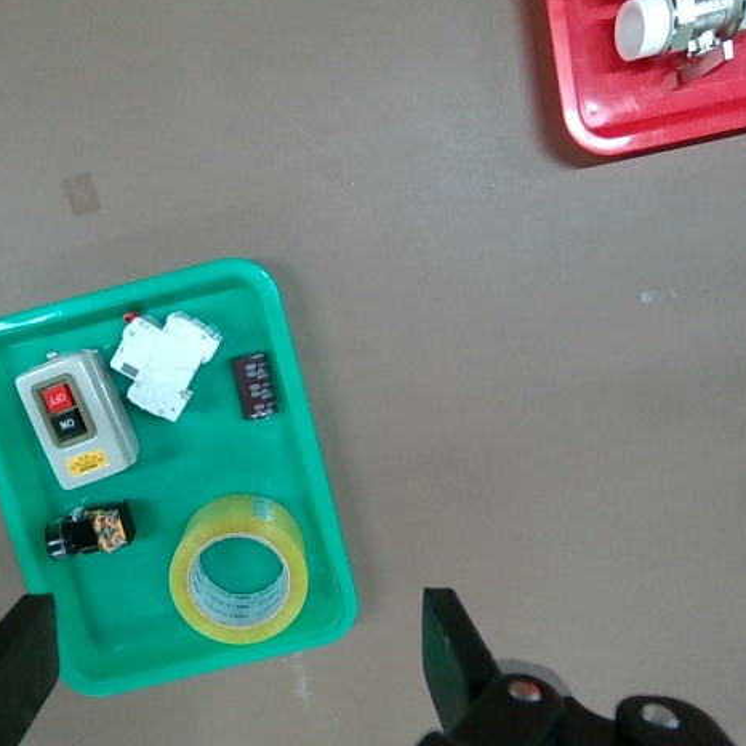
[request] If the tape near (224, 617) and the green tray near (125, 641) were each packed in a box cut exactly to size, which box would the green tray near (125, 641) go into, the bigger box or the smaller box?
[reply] the bigger box
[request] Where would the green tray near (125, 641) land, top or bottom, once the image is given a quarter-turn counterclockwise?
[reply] bottom
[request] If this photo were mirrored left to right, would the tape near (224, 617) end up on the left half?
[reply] no
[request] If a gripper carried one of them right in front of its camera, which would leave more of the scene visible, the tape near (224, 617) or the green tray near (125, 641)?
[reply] the tape
